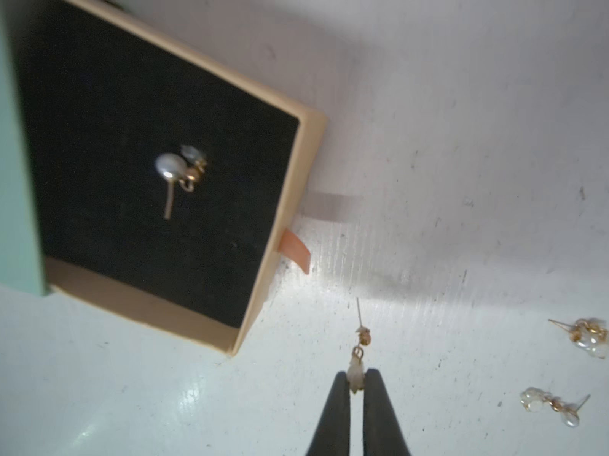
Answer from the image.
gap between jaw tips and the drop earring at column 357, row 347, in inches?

About 1.2 in.

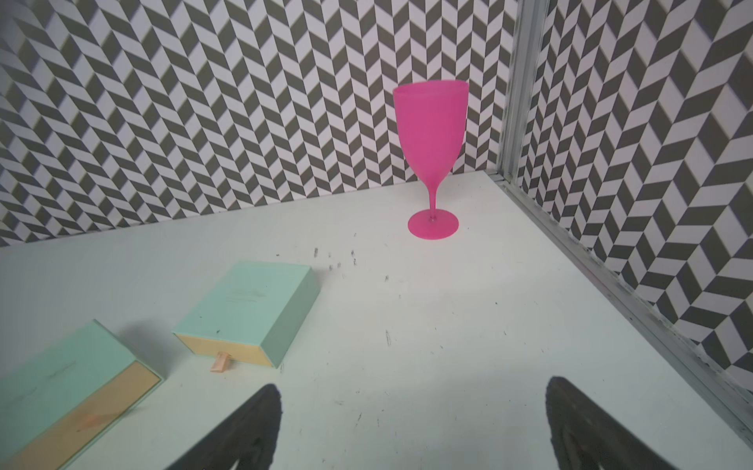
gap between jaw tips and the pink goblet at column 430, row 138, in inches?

About 10.2 in.

